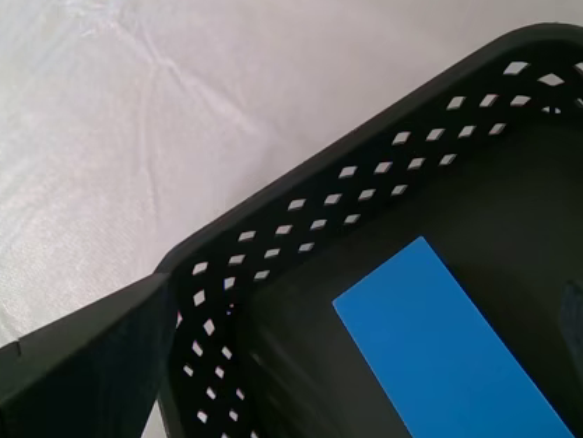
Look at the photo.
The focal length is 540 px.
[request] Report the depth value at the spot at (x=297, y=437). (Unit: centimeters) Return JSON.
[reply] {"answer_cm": 22.4}
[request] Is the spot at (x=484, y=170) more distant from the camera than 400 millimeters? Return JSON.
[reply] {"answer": false}
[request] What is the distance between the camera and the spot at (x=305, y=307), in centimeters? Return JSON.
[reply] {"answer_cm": 24.0}
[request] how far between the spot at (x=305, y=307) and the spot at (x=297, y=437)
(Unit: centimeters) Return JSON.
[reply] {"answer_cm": 5.3}
